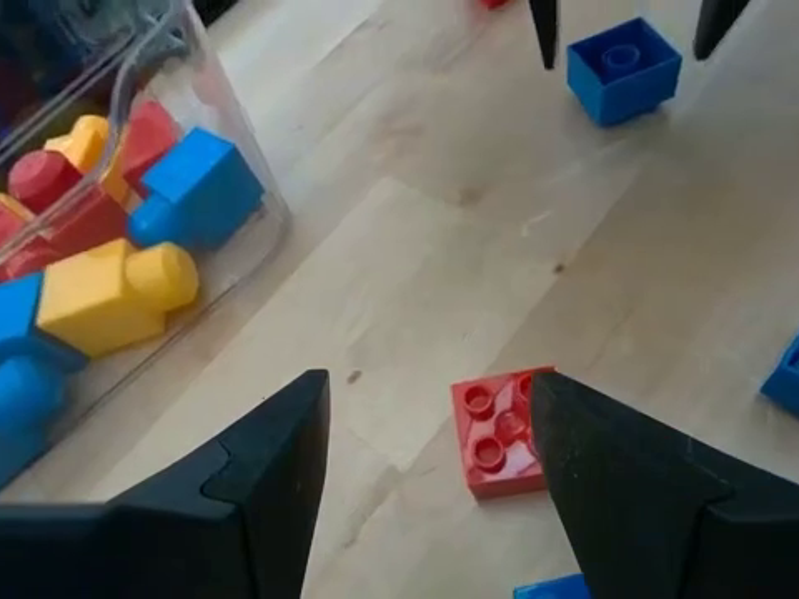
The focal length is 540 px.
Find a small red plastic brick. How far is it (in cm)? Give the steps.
Pixel: (44, 175)
Endpoints: (19, 200), (63, 157)
Span in the image = √((63 - 19)² + (200 - 157)²) = 62 px
Actual span ≈ 2.7 cm
Depth = focal length × actual span / span in the image = 540 × 2.7 / 62 = 23.5 cm
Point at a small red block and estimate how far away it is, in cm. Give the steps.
Pixel: (92, 223)
Endpoints: (57, 250), (117, 205)
Span in the image = √((117 - 57)² + (250 - 205)²) = 75 px
Actual span ≈ 3.2 cm
Depth = focal length × actual span / span in the image = 540 × 3.2 / 75 = 23.0 cm
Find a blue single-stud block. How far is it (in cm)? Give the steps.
Pixel: (625, 64)
Endpoints: (608, 31), (642, 112)
Span in the image = √((642 - 608)² + (112 - 31)²) = 88 px
Actual span ≈ 3.7 cm
Depth = focal length × actual span / span in the image = 540 × 3.7 / 88 = 22.7 cm
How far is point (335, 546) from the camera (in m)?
0.174
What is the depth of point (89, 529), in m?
0.035
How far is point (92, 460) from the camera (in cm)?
21.8
